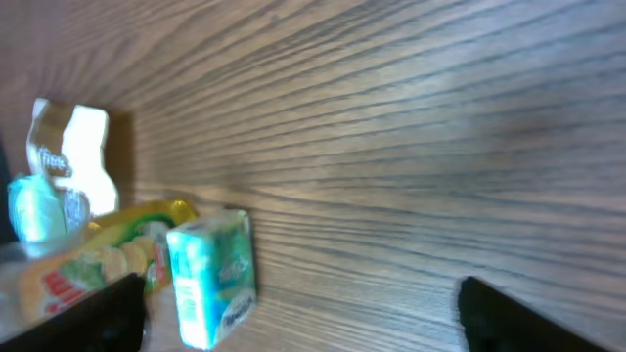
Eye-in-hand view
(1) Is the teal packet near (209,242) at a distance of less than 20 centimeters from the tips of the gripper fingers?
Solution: yep
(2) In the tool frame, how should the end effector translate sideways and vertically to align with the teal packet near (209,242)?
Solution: left by 5.9 centimeters and down by 4.3 centimeters
